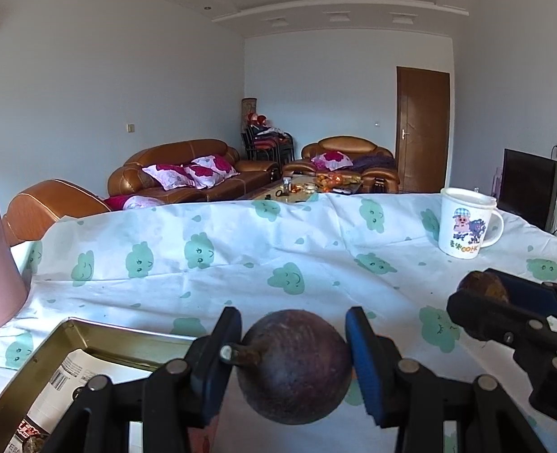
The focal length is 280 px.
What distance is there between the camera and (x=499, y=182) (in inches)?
67.39

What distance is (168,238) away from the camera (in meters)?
0.386

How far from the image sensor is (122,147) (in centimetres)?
245.9

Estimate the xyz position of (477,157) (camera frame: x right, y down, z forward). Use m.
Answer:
(2.480, -0.927, 2.738)

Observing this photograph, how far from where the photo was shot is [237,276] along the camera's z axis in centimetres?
34.0

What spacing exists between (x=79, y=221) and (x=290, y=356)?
1.453 ft

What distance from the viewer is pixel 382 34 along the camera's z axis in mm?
3433

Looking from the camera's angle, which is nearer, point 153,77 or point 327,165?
point 153,77

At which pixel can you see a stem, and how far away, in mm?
[246, 356], 86 mm

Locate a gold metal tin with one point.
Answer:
[31, 391]

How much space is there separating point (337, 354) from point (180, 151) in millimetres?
3222

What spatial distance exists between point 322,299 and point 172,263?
0.698 feet

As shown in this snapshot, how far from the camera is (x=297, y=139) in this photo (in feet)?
14.622

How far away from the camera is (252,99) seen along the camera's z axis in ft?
14.791

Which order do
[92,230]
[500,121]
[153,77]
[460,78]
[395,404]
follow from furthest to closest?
1. [460,78]
2. [153,77]
3. [500,121]
4. [92,230]
5. [395,404]

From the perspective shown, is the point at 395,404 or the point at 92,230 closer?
the point at 395,404

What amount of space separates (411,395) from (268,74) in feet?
16.506

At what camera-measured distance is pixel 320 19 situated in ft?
10.910

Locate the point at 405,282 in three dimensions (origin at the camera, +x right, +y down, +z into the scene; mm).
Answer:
(156, 68, 310)
